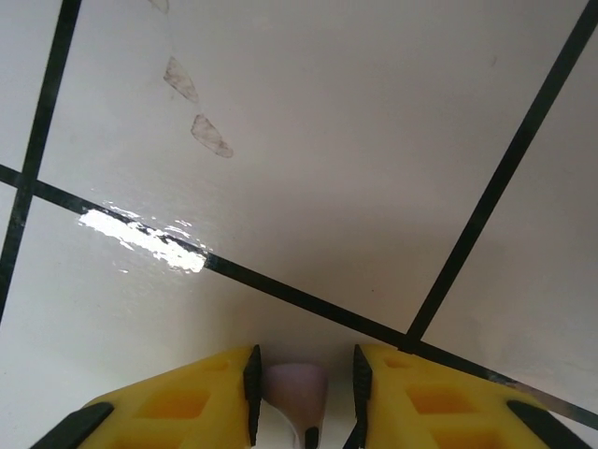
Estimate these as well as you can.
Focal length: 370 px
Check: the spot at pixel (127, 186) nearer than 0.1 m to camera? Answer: Yes.
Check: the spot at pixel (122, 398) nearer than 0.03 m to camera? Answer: No.
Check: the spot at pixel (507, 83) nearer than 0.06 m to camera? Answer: No.
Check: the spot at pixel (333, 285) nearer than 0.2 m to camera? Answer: Yes.
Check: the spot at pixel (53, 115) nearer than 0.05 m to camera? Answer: No.
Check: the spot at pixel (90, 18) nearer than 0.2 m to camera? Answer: Yes.
